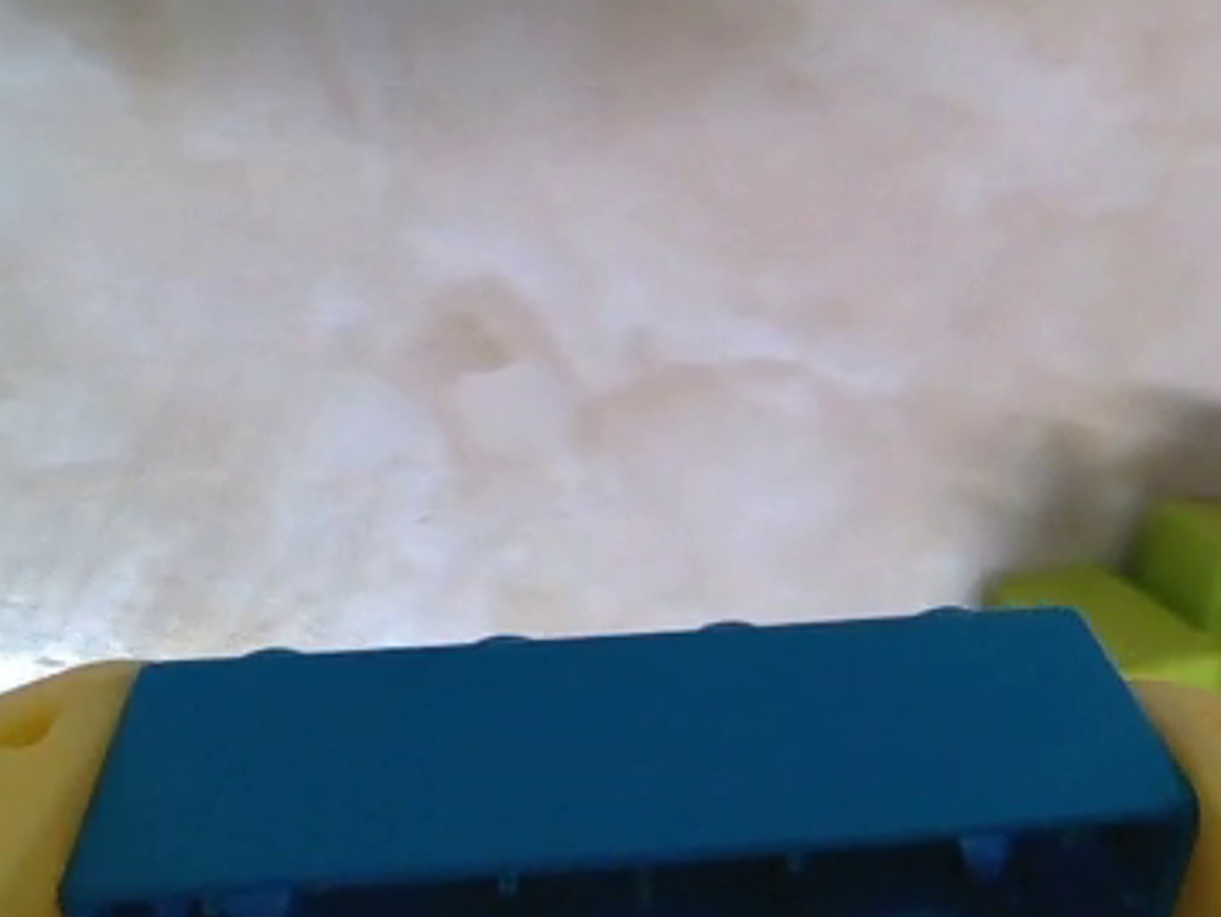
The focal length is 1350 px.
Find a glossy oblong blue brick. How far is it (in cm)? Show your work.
Position in the image: (894, 846)
Edge pixels: (80, 840), (1188, 840)
Span in the image = 1188 - 80 = 1108 px
True span ≈ 6.2 cm
Depth = focal length · true span / span in the image = 1350 · 6.2 / 1108 = 7.6 cm
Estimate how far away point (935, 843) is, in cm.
7.8
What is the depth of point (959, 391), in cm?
20.1
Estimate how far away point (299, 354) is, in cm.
17.1
